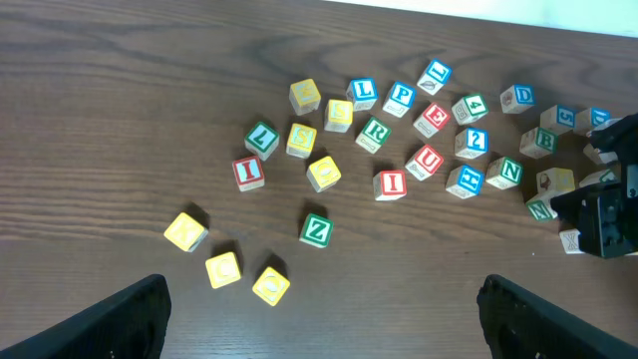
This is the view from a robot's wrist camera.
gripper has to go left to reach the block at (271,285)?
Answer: yes
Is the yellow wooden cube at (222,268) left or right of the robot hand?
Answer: left
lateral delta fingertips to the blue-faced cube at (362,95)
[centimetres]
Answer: right by 5.2 cm
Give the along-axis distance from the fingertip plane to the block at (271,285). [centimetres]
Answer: 18.5 cm
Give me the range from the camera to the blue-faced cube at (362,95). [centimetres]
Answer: 41.3 cm
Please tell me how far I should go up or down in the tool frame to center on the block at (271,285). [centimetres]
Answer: down by 17.7 cm
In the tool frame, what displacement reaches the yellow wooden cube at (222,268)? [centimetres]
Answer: left by 10.2 cm, down by 15.8 cm and forward by 18.9 cm
